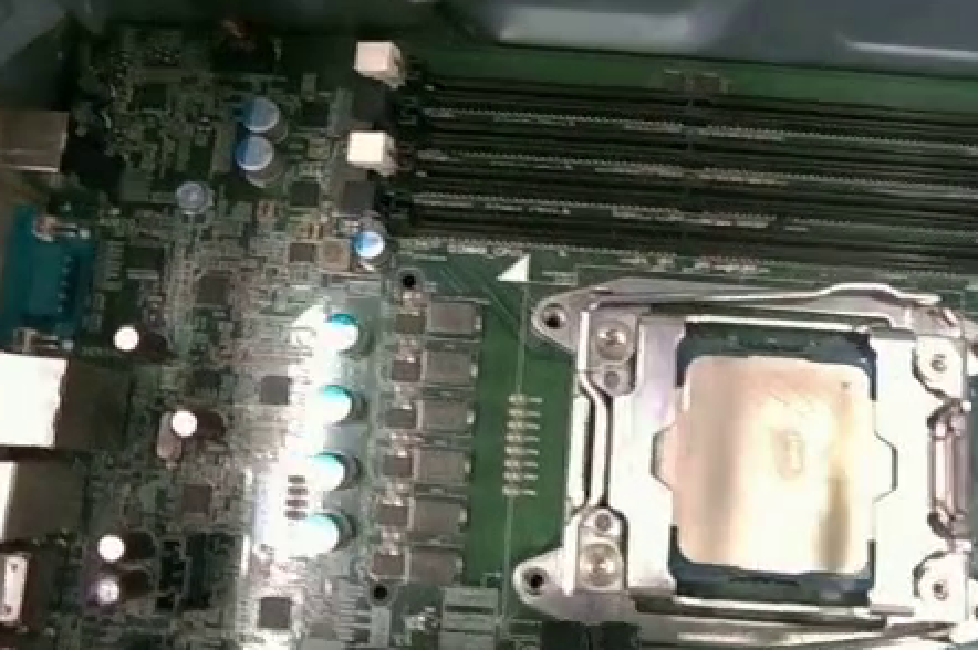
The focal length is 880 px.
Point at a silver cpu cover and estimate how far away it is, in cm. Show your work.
Location: (797, 469)
Endpoints: (570, 458), (969, 470)
Size in the image = sqrt((969 - 570)**2 + (470 - 458)**2) = 399 px
Physical size ~ 8.3 cm
Depth = focal length * physical size / size in the image = 880 * 8.3 / 399 = 18.3 cm
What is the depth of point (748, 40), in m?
0.196
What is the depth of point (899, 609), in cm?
17.6
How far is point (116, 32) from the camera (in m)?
0.201
